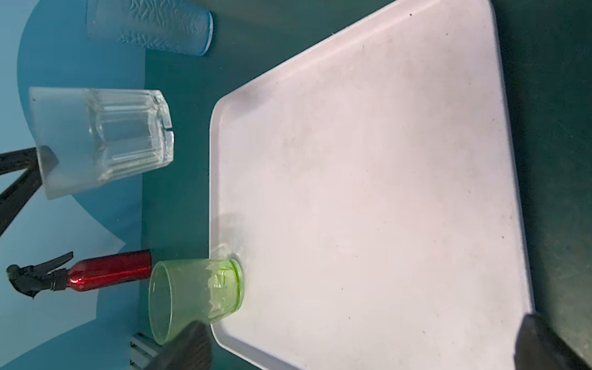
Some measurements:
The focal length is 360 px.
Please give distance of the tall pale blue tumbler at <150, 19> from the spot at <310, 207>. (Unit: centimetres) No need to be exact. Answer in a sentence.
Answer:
Going straight from the tall pale blue tumbler at <150, 19> to the spot at <310, 207> covers 33 cm.
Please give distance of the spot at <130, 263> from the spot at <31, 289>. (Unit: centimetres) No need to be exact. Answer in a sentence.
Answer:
Going straight from the spot at <130, 263> to the spot at <31, 289> covers 13 cm.
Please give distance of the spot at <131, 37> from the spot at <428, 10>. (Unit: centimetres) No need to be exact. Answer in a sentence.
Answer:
Going straight from the spot at <131, 37> to the spot at <428, 10> covers 40 cm.
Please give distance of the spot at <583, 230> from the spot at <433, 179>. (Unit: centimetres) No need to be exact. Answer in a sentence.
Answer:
Going straight from the spot at <583, 230> to the spot at <433, 179> covers 9 cm.
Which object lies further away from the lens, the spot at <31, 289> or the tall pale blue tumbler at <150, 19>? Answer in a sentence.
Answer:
Of the two, the spot at <31, 289> and the tall pale blue tumbler at <150, 19>, the farther is the spot at <31, 289>.
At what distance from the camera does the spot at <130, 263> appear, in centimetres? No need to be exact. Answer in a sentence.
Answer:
The spot at <130, 263> has a depth from the camera of 71 cm.
